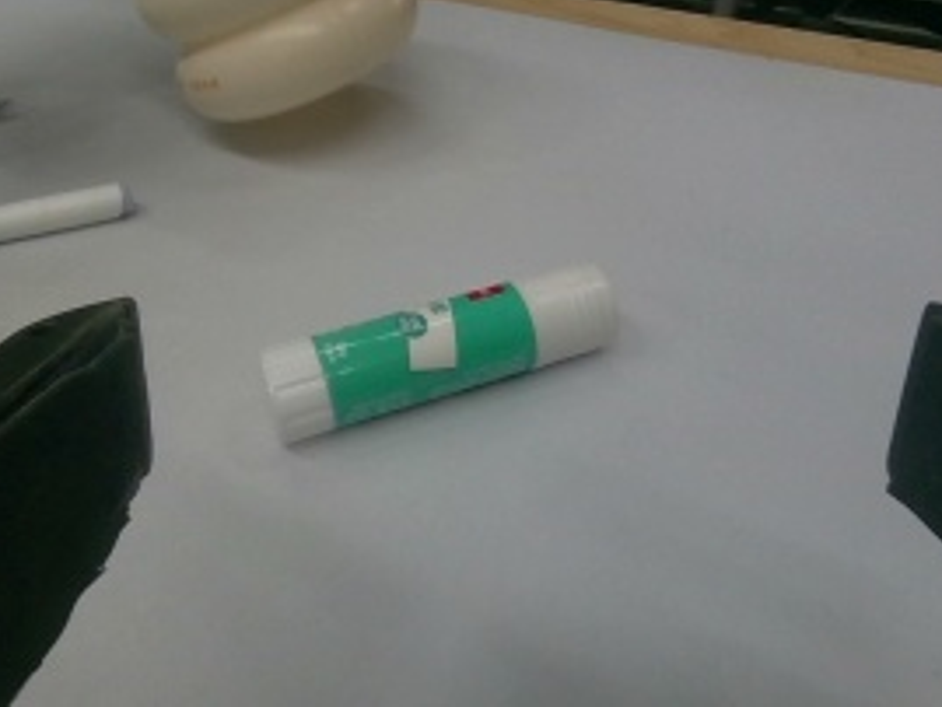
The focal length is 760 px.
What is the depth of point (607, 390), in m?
0.212
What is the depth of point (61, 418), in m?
0.068
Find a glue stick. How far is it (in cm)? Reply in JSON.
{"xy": [407, 358], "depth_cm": 19.3}
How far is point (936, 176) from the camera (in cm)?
28.9
